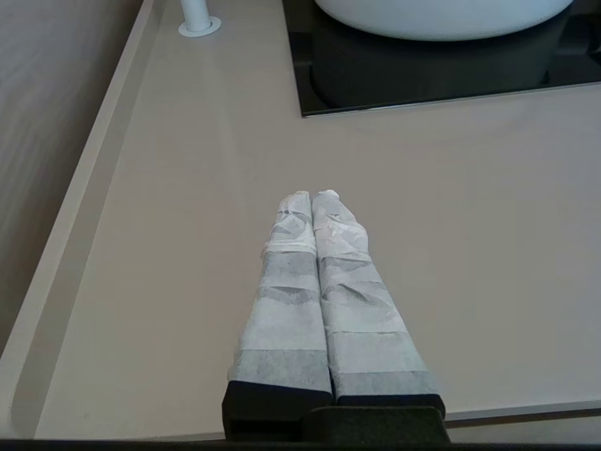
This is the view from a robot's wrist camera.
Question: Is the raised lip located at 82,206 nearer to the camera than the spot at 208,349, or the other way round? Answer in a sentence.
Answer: In this photo, of the spot at 208,349 and the raised lip located at 82,206, the one closer to the camera is the spot at 208,349.

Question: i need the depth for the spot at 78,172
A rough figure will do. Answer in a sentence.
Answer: Measured from the camera, the spot at 78,172 is 0.33m away.

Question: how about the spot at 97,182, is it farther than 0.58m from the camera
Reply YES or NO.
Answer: NO.

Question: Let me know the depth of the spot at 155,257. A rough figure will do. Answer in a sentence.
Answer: Relative to the camera, the spot at 155,257 sits at a depth of 0.30m.

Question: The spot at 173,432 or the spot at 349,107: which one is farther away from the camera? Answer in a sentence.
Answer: Of the spot at 173,432 and the spot at 349,107, the one with the larger depth is the spot at 349,107.

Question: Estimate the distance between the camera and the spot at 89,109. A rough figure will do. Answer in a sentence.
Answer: The estimated depth of the spot at 89,109 from the camera is 0.43m.

